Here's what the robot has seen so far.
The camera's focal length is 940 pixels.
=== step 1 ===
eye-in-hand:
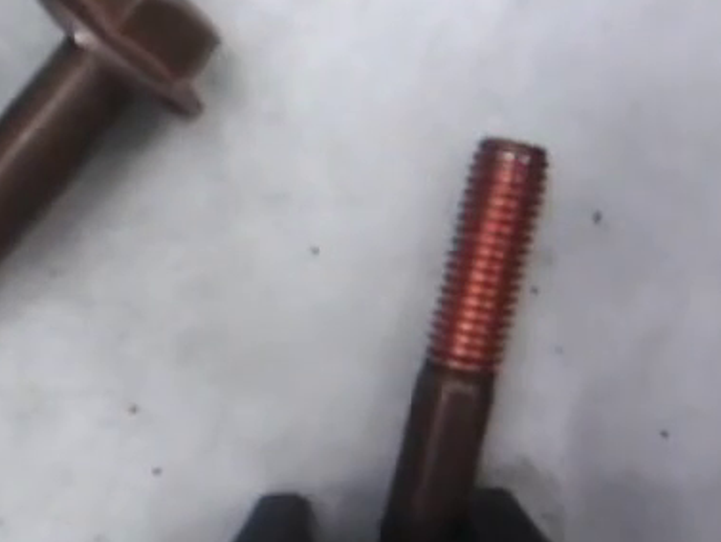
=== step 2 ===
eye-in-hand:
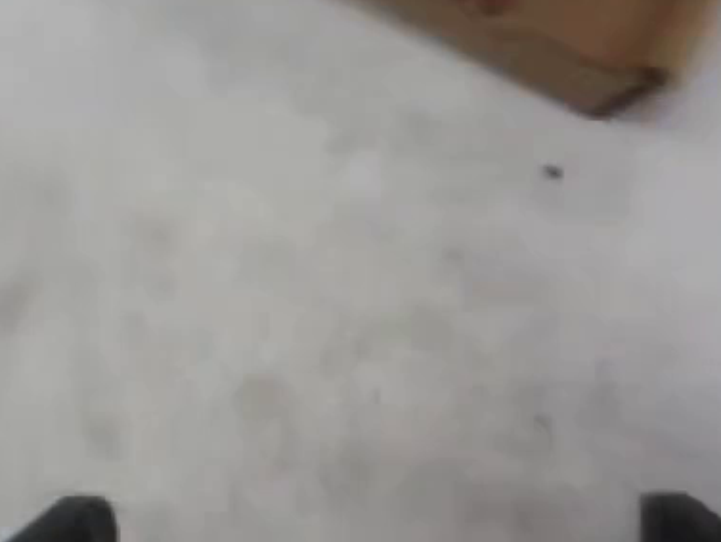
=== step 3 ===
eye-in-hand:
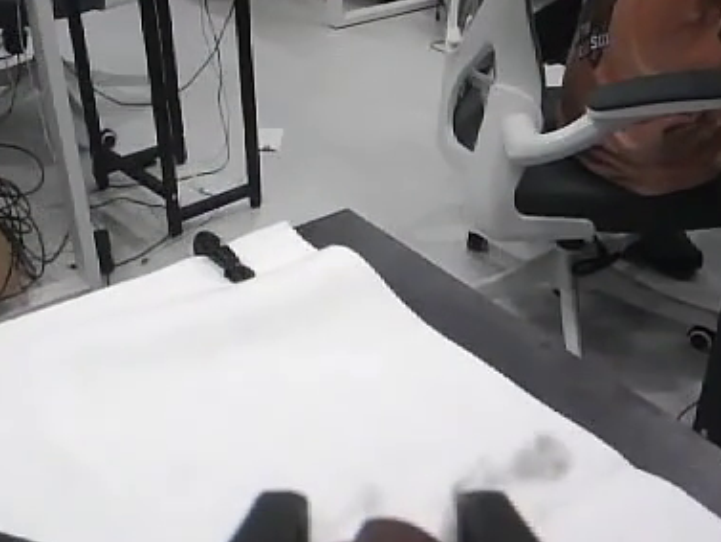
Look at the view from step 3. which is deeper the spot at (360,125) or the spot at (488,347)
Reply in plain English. It's the spot at (360,125).
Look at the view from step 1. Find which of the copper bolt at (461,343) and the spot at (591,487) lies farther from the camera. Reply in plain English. the spot at (591,487)
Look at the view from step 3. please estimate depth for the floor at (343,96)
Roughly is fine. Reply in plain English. I'd estimate 3.08 m.
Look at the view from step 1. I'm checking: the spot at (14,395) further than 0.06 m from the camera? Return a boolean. true
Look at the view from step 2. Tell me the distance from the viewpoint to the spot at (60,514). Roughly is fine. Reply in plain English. Roughly 0.11 m.
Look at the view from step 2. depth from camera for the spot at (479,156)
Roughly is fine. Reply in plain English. The camera is 0.26 m from the spot at (479,156).
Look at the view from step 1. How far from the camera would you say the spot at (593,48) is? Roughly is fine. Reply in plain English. It's about 0.12 m away.
